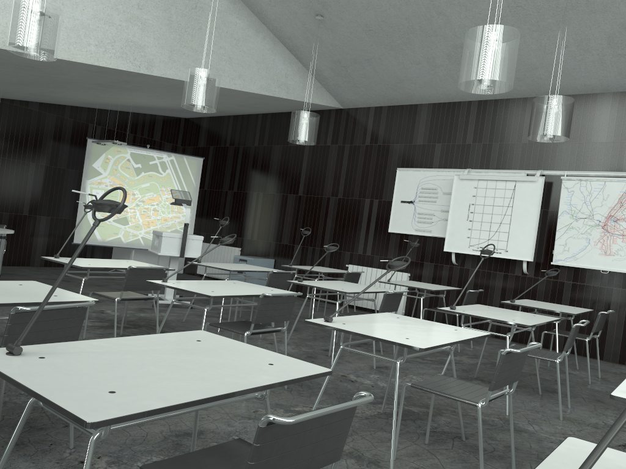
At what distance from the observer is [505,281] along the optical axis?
7203 millimetres

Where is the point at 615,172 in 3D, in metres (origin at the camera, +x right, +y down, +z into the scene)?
(3.63, -0.75, 6.51)

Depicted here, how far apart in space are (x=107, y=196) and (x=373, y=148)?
15.0 feet

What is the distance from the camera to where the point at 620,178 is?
6.49m

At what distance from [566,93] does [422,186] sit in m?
2.23

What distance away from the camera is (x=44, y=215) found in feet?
30.6

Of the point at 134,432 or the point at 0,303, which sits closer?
the point at 0,303

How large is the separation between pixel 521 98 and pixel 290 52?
10.8 feet

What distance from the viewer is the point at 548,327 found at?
6.85m

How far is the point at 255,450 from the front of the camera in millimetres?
1256

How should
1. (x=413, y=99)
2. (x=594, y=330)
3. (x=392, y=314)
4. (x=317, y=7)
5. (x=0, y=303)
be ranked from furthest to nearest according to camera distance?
1. (x=413, y=99)
2. (x=317, y=7)
3. (x=594, y=330)
4. (x=392, y=314)
5. (x=0, y=303)

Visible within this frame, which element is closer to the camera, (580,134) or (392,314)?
(392,314)

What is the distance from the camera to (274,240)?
970cm

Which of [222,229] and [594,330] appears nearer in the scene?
[594,330]

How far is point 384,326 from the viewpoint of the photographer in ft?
9.76

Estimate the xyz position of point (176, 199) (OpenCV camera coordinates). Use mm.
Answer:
(-1719, -442, 6820)

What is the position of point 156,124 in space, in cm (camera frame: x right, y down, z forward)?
(-315, -222, 1095)

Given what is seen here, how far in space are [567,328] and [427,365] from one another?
103 inches

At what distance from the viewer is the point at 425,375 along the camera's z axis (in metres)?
4.74

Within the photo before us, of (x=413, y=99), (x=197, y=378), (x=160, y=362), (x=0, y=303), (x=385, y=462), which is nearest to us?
(x=197, y=378)

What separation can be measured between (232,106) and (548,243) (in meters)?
5.40

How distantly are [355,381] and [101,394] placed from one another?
10.2 feet

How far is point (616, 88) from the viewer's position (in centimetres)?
657
